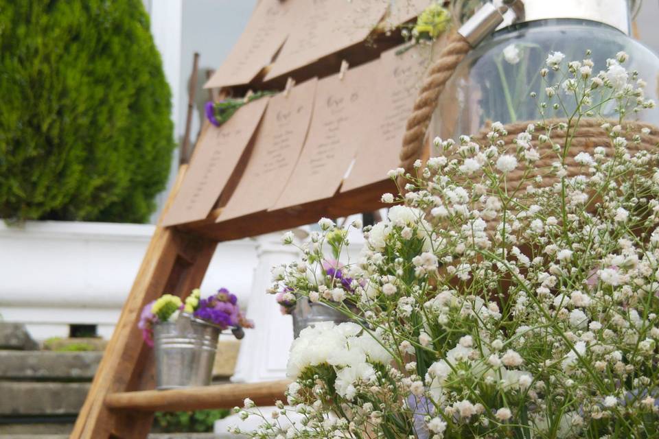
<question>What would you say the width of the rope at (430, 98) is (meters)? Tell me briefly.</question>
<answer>Probably around 0.02 m.</answer>
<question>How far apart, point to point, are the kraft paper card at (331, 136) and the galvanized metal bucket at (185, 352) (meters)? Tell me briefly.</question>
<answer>Just about 0.37 m.</answer>
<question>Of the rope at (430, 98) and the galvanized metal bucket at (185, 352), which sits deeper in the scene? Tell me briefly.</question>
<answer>The galvanized metal bucket is farther.</answer>
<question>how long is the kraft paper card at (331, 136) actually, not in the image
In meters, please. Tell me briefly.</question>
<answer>It comes to about 0.20 m.</answer>
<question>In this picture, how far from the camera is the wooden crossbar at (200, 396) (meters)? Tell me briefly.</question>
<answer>I'd say 1.67 m.</answer>
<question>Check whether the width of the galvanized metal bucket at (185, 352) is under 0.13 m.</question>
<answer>yes</answer>
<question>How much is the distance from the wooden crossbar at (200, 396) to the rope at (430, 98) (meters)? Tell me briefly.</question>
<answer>It comes to 0.54 m.</answer>
